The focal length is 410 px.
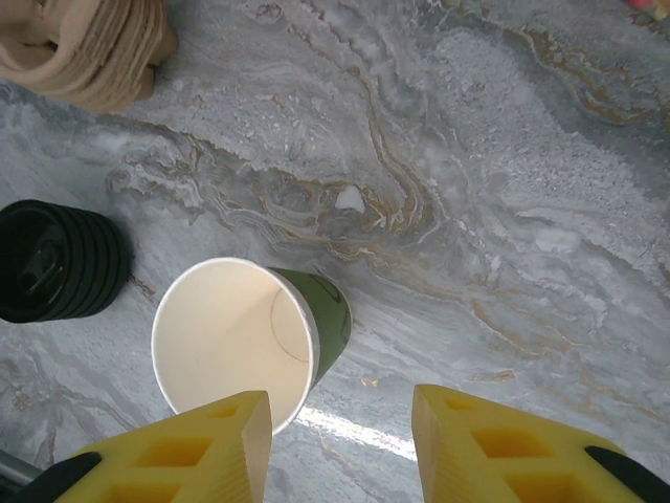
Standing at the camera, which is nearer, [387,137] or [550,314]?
[550,314]

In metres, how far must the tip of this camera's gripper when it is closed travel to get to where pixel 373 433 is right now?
0.209

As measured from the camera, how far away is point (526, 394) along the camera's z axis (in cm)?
25.1

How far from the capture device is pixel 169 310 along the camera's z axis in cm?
20.6

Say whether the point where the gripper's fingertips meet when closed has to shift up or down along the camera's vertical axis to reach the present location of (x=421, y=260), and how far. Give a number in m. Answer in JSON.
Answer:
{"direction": "up", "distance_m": 0.030}

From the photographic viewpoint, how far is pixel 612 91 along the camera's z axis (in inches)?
9.38

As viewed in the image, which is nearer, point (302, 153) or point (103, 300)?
point (302, 153)

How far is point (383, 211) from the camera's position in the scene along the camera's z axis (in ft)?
0.920

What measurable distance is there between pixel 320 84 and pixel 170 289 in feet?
0.603

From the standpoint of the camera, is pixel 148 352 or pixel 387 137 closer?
pixel 387 137

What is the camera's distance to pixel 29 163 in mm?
388

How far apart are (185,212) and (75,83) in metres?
0.114

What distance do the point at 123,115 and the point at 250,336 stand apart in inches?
9.12

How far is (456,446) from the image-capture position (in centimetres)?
6.4

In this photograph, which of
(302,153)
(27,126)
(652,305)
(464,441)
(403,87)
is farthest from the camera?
(27,126)

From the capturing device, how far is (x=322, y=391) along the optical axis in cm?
29.2

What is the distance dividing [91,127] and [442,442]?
0.406 metres

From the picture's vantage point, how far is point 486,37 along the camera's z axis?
0.261m

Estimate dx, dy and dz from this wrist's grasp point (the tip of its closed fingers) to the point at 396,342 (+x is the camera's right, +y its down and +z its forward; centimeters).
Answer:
(3.9, 2.5, 18.3)

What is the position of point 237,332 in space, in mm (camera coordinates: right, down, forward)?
(-63, 51, 261)

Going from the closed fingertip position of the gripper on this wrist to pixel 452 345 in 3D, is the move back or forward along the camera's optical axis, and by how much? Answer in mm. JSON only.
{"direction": "forward", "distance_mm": 171}

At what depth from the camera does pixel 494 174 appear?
0.848ft

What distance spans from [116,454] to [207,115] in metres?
0.305

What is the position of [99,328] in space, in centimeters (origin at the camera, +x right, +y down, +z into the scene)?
(-20.9, 6.7, 35.8)

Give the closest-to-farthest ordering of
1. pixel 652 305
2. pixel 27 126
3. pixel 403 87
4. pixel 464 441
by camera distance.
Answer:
pixel 464 441 < pixel 652 305 < pixel 403 87 < pixel 27 126

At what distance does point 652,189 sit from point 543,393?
135 millimetres

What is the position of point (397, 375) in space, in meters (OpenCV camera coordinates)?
(0.041, 0.083, 0.276)
